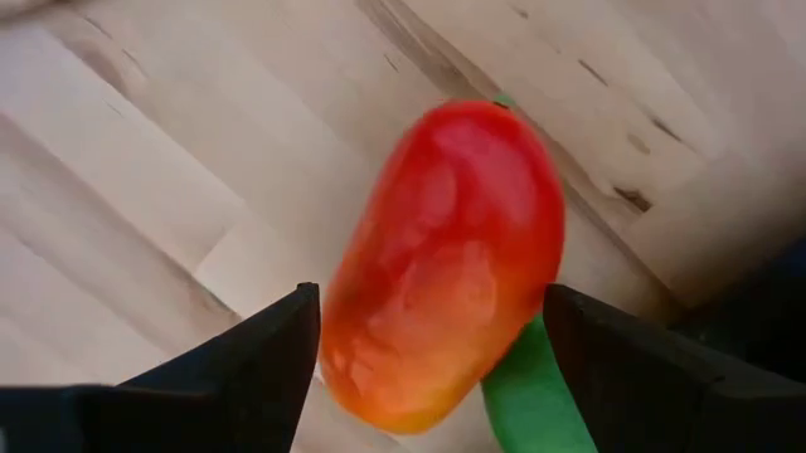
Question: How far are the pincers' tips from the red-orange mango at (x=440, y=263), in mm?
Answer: 13 mm

